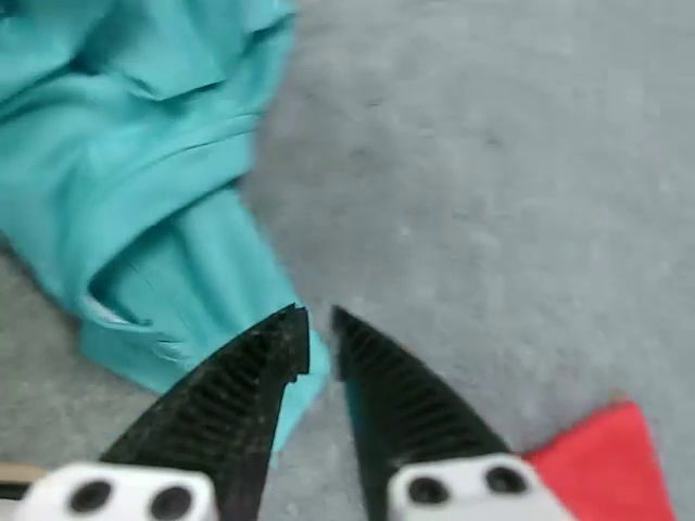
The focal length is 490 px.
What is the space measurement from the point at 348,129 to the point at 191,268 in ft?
0.325

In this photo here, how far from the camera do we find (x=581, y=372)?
11.00 inches

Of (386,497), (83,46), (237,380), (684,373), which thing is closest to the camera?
(386,497)

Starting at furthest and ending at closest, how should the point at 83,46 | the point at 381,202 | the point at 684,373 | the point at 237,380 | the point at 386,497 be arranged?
the point at 684,373 > the point at 381,202 > the point at 83,46 > the point at 237,380 > the point at 386,497

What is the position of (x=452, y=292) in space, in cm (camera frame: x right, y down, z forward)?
(5.8, 2.0, 25.7)

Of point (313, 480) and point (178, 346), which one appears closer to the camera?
point (178, 346)

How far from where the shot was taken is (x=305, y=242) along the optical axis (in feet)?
0.784

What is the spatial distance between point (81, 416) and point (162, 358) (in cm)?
4.6

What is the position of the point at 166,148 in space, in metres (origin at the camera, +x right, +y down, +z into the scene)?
(-0.073, -0.044, 0.207)

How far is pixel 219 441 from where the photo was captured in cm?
8.6

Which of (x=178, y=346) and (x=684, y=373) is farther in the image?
(x=684, y=373)

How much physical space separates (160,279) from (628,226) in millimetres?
251

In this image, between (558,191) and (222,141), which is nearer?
(222,141)

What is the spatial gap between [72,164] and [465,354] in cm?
20.5

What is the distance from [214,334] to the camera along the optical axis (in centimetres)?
22.4

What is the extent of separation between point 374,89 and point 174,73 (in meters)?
0.093

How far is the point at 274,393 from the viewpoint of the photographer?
11.0 centimetres

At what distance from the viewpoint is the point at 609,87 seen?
0.892 ft

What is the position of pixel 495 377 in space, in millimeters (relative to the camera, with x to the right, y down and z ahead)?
(83, 67, 267)

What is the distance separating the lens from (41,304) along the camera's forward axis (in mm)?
214

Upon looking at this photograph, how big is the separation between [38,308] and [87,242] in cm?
4.7

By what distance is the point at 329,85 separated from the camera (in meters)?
0.236

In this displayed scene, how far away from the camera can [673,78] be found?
281 mm
